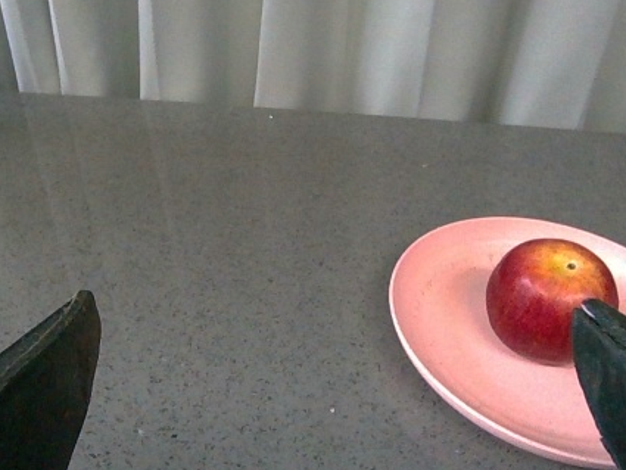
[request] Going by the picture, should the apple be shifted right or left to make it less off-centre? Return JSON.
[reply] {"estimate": "left"}
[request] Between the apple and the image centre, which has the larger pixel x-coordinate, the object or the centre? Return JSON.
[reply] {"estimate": "the object"}
